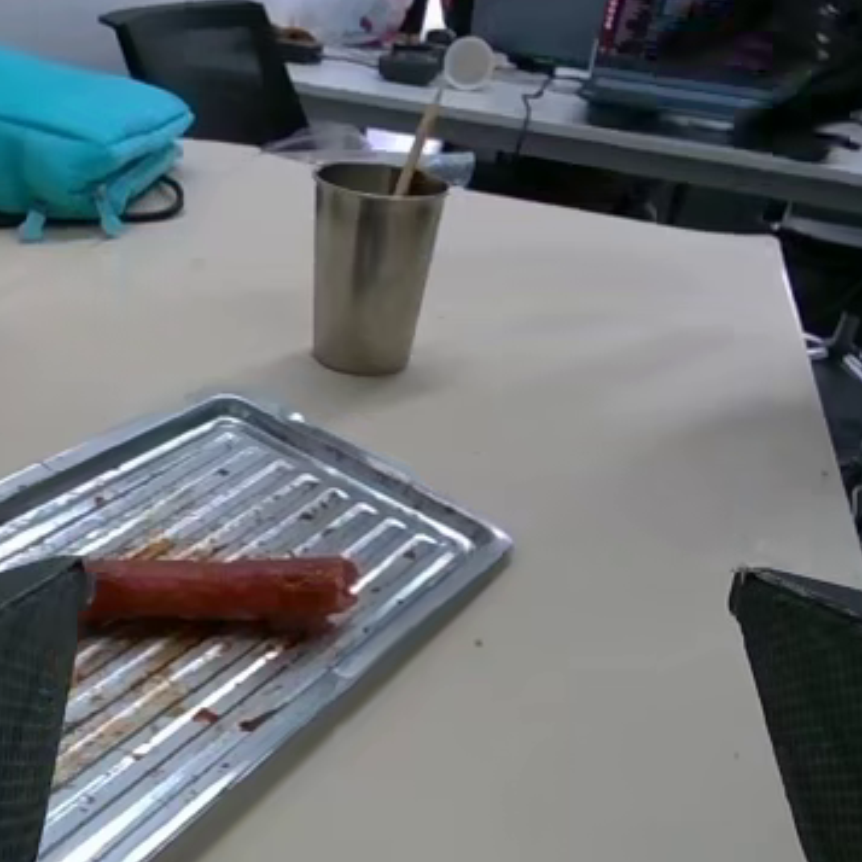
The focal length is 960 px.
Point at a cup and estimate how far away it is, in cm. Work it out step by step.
Position in the image: (373, 271)
Endpoints: (378, 375), (381, 165)
Size in pixels = √((381 − 378)² + (375 − 165)²) = 210 px
True size ≈ 10.0 cm
Distance = focal length × true size ÷ size in pixels = 960 × 10.0 ÷ 210 = 45.7 cm
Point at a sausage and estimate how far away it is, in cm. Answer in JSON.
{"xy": [216, 592], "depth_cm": 28.2}
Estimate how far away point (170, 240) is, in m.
0.615
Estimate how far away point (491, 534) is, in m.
0.335
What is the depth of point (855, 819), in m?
0.080
